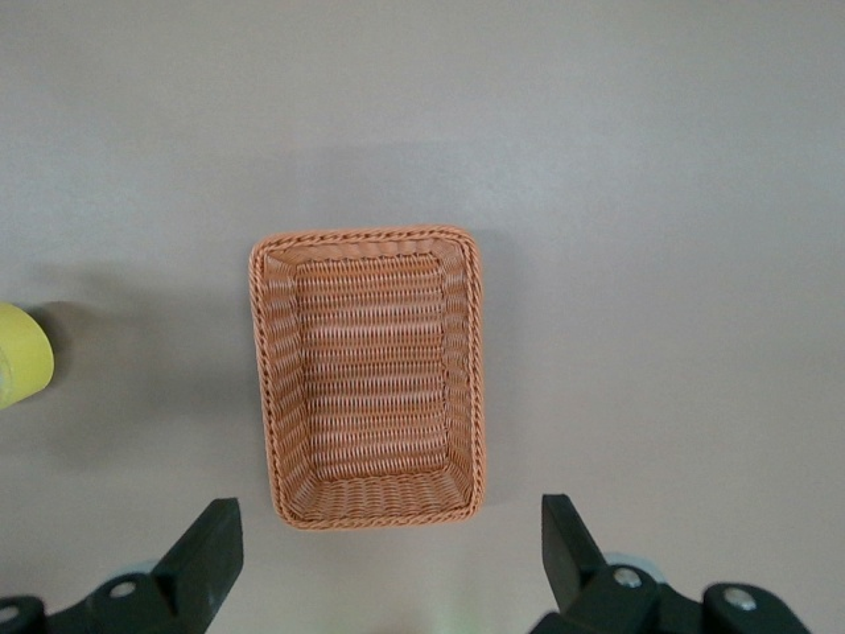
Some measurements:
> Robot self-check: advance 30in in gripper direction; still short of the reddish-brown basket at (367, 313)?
no
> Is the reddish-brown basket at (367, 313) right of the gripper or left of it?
Left, I think.
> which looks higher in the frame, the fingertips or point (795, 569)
In the frame, the fingertips appear higher than point (795, 569).
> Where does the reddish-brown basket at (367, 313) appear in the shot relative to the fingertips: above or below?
In the shot, the reddish-brown basket at (367, 313) is above the fingertips.
